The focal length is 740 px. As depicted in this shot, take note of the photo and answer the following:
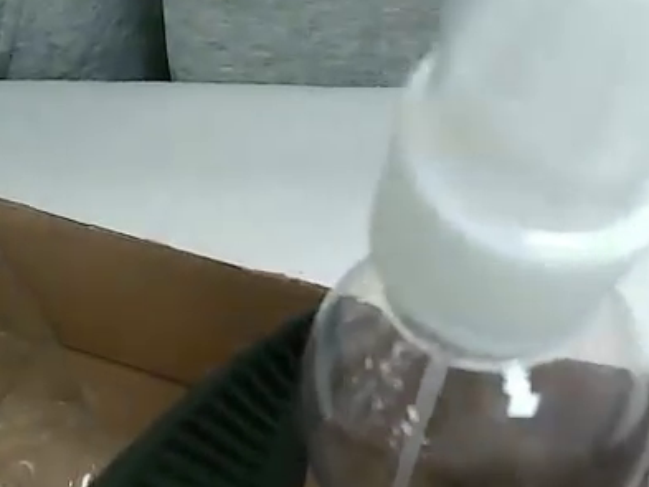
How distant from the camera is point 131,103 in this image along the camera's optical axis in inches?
11.62

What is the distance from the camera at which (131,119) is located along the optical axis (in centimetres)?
28.8

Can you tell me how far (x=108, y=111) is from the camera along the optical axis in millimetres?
293

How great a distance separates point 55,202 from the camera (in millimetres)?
260

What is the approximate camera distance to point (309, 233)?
237mm

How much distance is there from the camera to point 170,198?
25.5cm

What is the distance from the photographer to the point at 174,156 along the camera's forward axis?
270mm

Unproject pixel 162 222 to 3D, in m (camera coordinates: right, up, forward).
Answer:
(-0.052, 0.007, 0.247)

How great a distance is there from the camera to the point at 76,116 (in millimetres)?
292

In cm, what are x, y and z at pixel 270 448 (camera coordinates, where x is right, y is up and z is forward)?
(-0.7, -2.7, 10.1)

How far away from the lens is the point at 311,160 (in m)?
0.262
